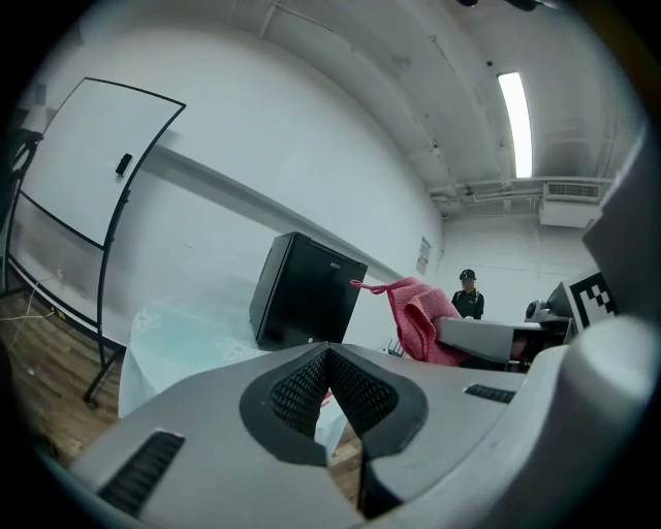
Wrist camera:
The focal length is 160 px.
Tell me the distance from the camera to the spot at column 448, row 218.
A: 3.9 meters
B: 5.8 meters
C: 2.6 meters
D: 8.8 meters
Answer:
C
Using depth, how far is the spot at column 428, row 271 from the spot at column 406, row 321?
A: 1.8 meters
B: 2.7 meters
Answer:
B
The spot at column 384, row 176 is further than the spot at column 406, row 321 by how much?
A: 5.6 meters
B: 11.2 meters
C: 1.4 meters
D: 2.8 meters
Answer:
C
